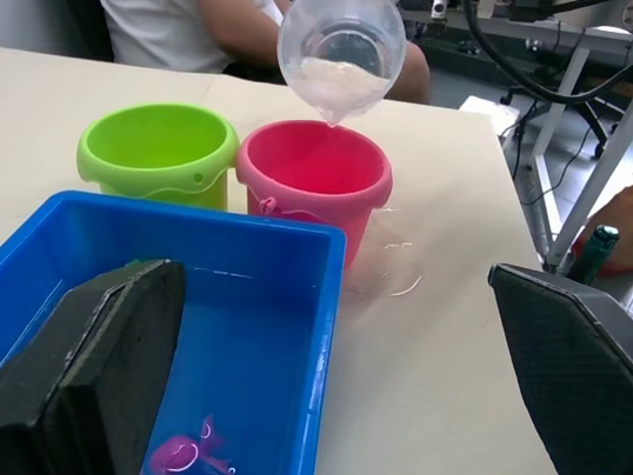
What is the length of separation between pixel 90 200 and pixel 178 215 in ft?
0.202

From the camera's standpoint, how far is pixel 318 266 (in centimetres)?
31.5

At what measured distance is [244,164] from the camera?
34.0cm

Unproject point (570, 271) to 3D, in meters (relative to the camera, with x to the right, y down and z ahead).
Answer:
(0.798, 0.105, 1.430)

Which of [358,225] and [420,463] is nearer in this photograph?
[420,463]

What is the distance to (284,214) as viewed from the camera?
322 mm

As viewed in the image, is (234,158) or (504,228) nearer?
(234,158)

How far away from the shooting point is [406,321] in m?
0.354

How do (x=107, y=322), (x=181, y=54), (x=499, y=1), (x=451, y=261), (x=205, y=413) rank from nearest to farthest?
(x=107, y=322)
(x=205, y=413)
(x=499, y=1)
(x=451, y=261)
(x=181, y=54)

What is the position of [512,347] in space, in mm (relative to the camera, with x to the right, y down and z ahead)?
(38, 21, 89)

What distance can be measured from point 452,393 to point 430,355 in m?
0.032

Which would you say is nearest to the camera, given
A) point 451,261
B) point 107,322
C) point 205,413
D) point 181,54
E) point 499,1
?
point 107,322

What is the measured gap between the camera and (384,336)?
34.1 centimetres

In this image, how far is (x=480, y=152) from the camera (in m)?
0.600

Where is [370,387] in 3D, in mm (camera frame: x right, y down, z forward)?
(36, 100, 304)

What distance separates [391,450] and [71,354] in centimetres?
25.2

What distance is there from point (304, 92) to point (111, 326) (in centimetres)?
33.2

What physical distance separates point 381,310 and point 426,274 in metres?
0.063

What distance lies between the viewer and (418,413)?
29.3 cm

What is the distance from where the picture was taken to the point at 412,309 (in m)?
0.365

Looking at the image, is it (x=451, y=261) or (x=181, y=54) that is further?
(x=181, y=54)

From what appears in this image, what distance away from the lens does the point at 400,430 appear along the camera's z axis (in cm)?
28.2

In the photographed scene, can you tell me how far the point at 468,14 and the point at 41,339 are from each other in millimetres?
342
